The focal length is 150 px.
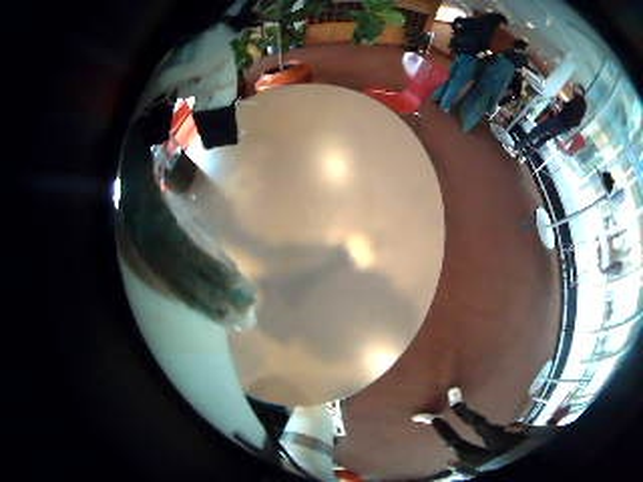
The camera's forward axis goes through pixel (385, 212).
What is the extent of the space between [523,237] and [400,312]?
1.961 metres

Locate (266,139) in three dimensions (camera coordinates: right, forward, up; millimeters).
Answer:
(-298, 287, 181)

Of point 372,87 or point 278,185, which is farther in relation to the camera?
point 372,87

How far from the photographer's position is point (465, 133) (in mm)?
1835

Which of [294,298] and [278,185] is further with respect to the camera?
[278,185]

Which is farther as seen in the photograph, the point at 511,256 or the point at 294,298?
the point at 511,256

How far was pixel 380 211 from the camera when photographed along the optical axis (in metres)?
0.269

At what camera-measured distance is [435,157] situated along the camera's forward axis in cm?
147.4

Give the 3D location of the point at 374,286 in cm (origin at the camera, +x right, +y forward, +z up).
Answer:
(-1.8, 22.1, -11.6)

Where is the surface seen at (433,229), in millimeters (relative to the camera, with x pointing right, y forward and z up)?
(88, 274, -33)

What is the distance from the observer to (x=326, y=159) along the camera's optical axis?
290 mm

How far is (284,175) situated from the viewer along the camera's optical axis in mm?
261

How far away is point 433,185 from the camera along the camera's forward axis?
0.312 meters

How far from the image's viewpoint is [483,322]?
3.057 ft

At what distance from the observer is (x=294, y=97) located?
366mm

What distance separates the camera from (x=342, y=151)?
11.96 inches

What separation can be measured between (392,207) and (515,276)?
5.582ft

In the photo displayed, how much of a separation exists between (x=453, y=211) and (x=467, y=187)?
1.210ft

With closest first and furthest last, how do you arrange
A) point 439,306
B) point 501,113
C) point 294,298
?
1. point 294,298
2. point 439,306
3. point 501,113

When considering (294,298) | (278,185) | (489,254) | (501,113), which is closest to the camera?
(294,298)

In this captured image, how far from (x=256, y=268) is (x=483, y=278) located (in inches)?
57.37

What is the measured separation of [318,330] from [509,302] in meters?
1.682

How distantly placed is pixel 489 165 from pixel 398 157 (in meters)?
1.930
